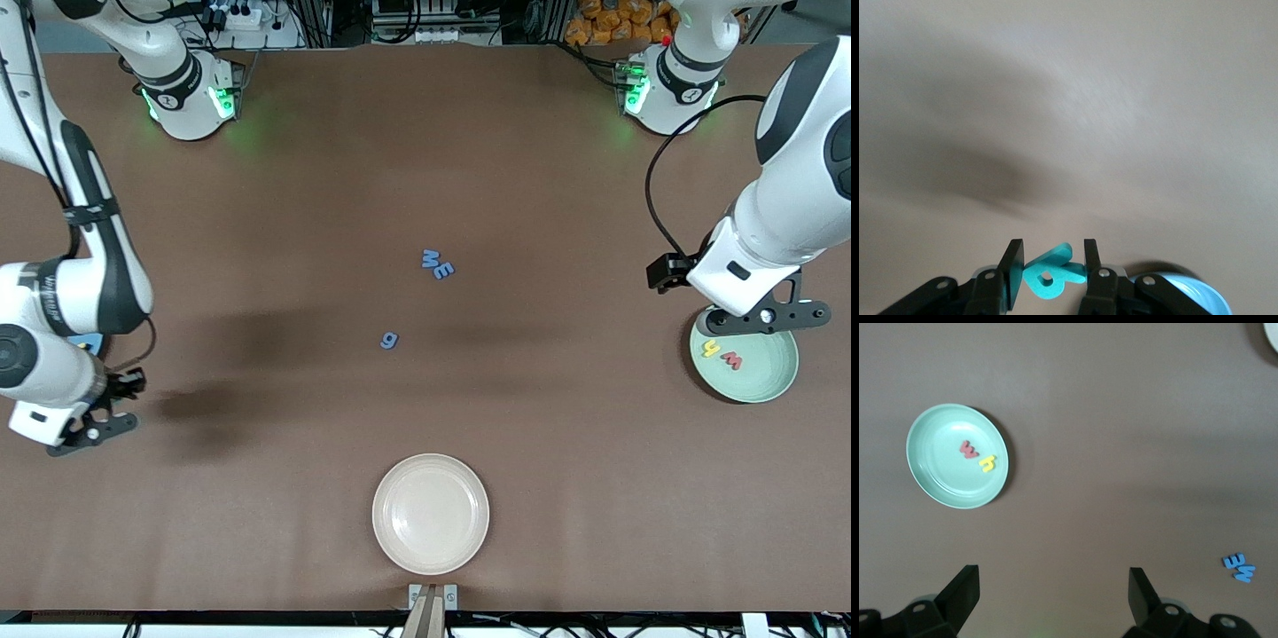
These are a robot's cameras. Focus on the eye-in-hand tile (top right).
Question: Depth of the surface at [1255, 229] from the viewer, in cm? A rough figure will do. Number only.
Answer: 29

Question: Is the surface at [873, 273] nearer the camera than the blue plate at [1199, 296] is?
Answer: yes

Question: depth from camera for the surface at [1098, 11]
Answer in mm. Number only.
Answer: 213

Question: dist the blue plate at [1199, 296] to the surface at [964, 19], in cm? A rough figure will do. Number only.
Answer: 38

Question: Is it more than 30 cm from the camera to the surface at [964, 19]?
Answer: no

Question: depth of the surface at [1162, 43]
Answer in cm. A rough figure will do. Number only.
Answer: 23

